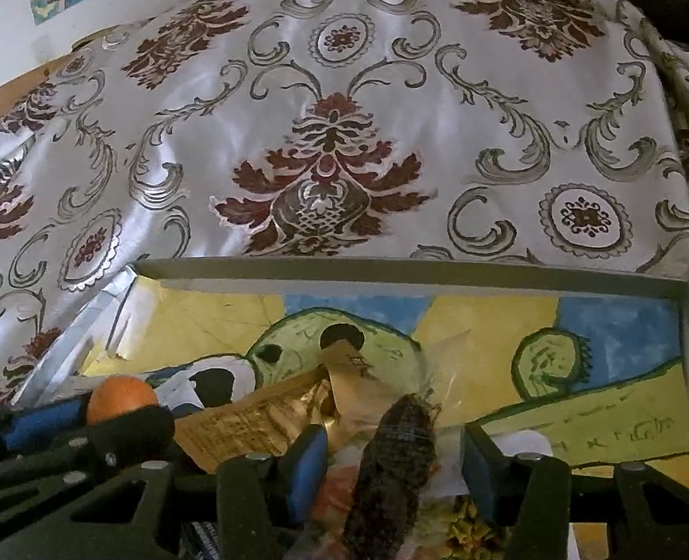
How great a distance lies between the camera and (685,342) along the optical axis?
18.9 cm

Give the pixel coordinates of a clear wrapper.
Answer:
(391, 479)

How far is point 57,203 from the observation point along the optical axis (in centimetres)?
40.1

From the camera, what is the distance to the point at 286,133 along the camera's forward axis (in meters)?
0.398

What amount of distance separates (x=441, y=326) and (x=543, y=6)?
40.0 cm

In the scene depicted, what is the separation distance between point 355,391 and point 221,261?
0.448 feet

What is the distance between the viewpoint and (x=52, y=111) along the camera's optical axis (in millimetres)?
594

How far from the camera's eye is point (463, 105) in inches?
15.00

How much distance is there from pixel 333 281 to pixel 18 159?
0.455 meters

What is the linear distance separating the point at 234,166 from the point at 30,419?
0.279 m

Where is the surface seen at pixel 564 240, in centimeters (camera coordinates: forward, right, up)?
(27.7, 13.8, 2.7)

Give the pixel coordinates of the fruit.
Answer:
(121, 397)

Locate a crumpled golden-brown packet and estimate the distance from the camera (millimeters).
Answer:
[268, 423], 193 millimeters

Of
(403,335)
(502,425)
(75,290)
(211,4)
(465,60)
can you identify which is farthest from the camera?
(211,4)

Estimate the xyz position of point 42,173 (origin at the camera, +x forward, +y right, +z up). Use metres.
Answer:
(0.426, -0.327, 0.120)

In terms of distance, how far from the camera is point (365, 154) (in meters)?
0.377

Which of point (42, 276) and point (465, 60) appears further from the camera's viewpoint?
point (465, 60)

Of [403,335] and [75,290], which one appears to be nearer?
[403,335]

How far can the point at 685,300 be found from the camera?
19.7 cm

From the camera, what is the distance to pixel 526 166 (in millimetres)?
339
